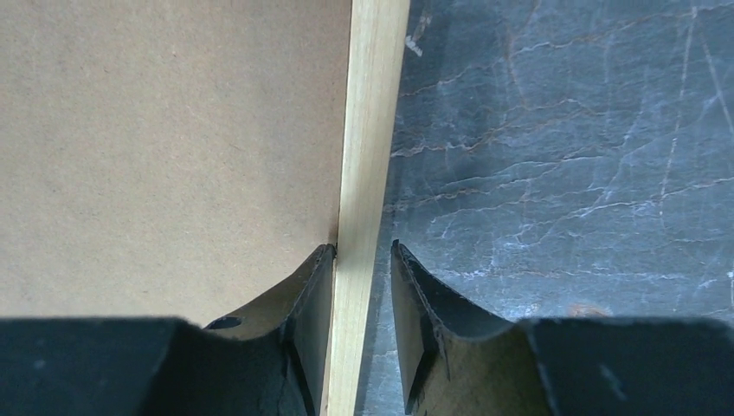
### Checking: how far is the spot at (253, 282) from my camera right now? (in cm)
17.5 cm

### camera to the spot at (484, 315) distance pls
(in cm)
7.7 cm

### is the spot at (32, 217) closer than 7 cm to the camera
no

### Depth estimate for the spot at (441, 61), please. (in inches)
4.7 in

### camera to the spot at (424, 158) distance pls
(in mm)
137 mm

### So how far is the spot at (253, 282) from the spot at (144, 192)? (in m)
0.060 m

